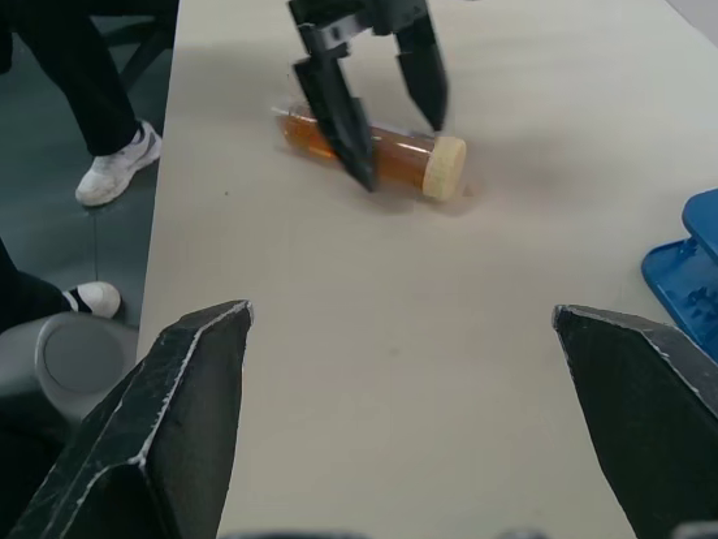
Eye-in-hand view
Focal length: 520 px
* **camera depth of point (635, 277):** 258 mm
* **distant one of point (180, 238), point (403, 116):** point (403, 116)
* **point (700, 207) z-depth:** 227 mm
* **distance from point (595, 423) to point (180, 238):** 233 mm
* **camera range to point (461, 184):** 294 mm
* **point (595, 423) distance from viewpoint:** 85 mm
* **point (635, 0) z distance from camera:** 422 mm
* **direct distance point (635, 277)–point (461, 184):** 104 mm
